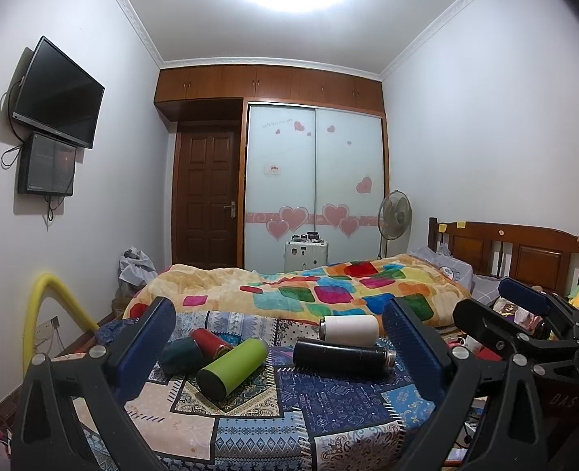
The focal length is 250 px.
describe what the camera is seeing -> A bedroom with a bed covered in colourful patterned cloths, several cylindrical containers lying on it, a wardrobe and door behind, and black gripper parts in the foreground.
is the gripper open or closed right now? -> The gripper is open.
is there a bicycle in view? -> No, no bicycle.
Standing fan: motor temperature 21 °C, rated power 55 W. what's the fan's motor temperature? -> 21 °C
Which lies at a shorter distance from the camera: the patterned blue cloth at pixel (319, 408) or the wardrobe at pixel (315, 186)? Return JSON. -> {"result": "patterned blue cloth"}
